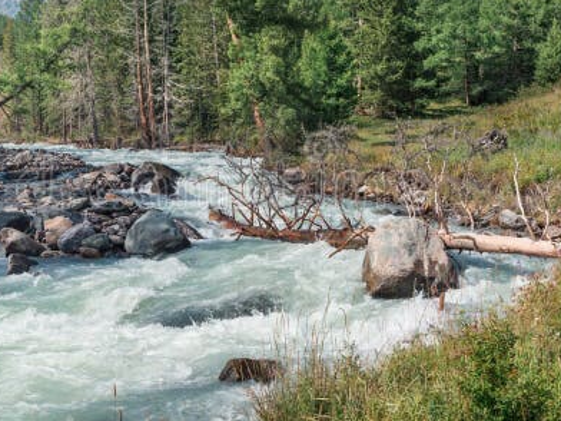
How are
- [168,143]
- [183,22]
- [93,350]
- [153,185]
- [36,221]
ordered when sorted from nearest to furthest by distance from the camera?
1. [93,350]
2. [36,221]
3. [153,185]
4. [168,143]
5. [183,22]

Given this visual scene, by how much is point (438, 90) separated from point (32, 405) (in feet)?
166

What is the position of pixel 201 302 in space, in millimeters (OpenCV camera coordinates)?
(-1512, 1711, 11491)

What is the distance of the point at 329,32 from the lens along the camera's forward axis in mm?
40385

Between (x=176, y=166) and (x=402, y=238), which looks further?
(x=176, y=166)

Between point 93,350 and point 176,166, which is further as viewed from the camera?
point 176,166

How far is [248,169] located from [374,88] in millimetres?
22087

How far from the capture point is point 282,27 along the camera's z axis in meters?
30.7

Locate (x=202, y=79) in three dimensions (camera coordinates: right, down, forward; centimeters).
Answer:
(-616, -1029, 4680)

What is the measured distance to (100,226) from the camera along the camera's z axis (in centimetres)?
1749

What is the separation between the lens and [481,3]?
63933 millimetres

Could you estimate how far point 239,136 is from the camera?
37280 mm

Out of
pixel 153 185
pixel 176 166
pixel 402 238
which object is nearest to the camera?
pixel 402 238

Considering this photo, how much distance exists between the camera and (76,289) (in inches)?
486

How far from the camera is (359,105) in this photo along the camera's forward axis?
5093cm

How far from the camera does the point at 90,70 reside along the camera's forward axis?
4689 centimetres

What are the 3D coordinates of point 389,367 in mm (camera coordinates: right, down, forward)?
(1026, 1480, 6045)

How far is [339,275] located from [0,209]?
12465 millimetres

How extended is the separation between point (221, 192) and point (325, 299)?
1409cm

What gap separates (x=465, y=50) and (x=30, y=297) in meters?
50.2

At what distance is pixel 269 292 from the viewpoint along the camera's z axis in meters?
11.7

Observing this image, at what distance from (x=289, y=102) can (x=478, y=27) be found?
32.5m
